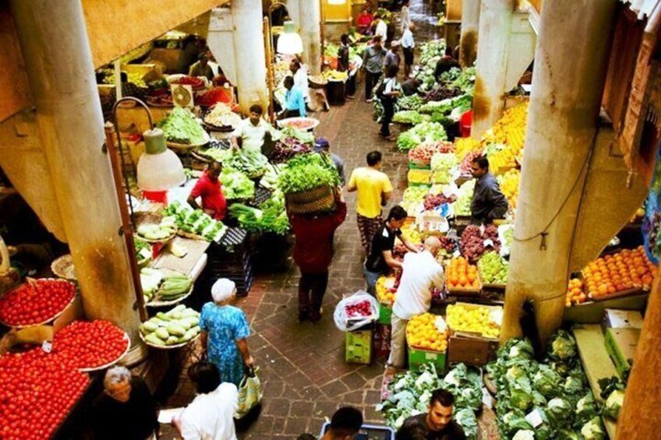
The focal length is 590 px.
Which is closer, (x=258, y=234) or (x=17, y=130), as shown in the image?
(x=17, y=130)

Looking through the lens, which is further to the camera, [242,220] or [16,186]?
[242,220]

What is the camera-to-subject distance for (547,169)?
226 inches

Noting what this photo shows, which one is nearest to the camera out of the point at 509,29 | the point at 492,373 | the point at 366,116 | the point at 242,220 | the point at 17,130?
the point at 17,130

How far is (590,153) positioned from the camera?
5.59 m

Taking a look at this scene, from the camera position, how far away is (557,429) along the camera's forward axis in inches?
222

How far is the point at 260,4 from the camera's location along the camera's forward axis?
12.2 m

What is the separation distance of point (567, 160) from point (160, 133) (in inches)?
148

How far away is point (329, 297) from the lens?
888cm

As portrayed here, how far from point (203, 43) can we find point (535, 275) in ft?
40.9

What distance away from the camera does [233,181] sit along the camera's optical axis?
378 inches

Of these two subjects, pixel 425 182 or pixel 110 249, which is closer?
pixel 110 249

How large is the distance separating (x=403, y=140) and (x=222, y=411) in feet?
31.0

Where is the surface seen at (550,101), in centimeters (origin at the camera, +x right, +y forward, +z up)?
(205, 550, 110)

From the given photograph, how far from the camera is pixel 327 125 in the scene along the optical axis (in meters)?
16.2

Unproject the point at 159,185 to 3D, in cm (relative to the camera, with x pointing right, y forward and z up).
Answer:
(-151, 521, 30)

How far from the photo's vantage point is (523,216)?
20.0 feet

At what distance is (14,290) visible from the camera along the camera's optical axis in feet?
20.3

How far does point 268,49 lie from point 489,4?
15.1 ft

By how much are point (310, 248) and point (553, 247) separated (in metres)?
3.10

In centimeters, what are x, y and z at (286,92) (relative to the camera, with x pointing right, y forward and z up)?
(-109, 1460, 315)

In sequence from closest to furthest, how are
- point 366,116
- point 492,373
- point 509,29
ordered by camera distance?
point 492,373 < point 509,29 < point 366,116

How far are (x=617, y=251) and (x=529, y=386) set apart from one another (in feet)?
8.00
